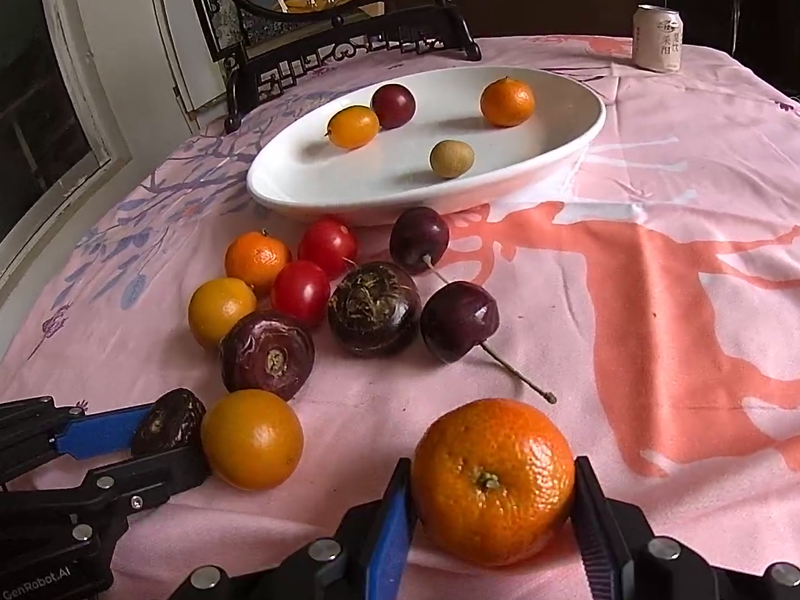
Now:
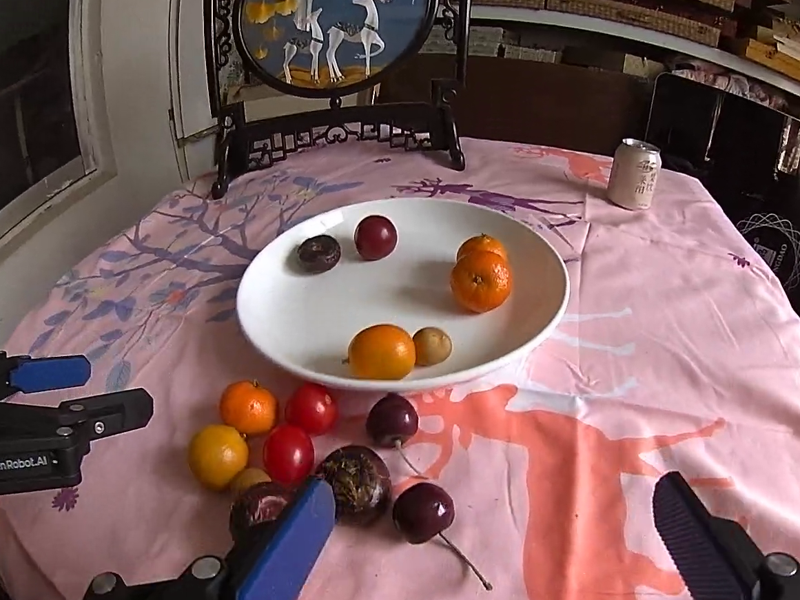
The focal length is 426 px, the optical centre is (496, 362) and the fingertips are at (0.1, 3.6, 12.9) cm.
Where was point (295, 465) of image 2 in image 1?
[306, 300]
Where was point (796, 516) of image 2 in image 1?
out of view
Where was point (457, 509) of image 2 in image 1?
[504, 317]
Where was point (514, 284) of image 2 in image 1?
[541, 107]
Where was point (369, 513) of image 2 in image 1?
[393, 333]
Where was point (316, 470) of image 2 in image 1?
[330, 299]
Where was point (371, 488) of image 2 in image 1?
[392, 299]
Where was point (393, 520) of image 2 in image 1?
[423, 338]
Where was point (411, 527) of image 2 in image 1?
[444, 334]
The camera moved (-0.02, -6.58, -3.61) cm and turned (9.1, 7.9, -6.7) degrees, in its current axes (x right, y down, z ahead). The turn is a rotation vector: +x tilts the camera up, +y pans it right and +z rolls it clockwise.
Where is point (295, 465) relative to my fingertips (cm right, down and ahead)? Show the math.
Match in image 1: (306, 300)
Lens distortion: too large to triangulate
Depth ≈ 19.7 cm
Right of the camera ≈ -10.4 cm
Down from the camera ≈ 5.3 cm
From the fingertips = (right, down, depth) - fingertips = (-10.4, 5.3, 19.7) - (0.1, 3.6, 12.9) = (-10.5, 1.7, 6.8) cm
Would the fingertips close on that exact spot? no
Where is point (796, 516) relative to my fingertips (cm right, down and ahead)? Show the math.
Match in image 1: out of view, so can't triangulate
Depth ≈ 20.1 cm
Right of the camera ≈ 18.6 cm
Down from the camera ≈ 9.6 cm
From the fingertips = (right, down, depth) - fingertips = (18.6, 9.6, 20.1) - (0.1, 3.6, 12.9) = (18.5, 6.0, 7.2) cm
Would the fingertips close on that exact spot? no
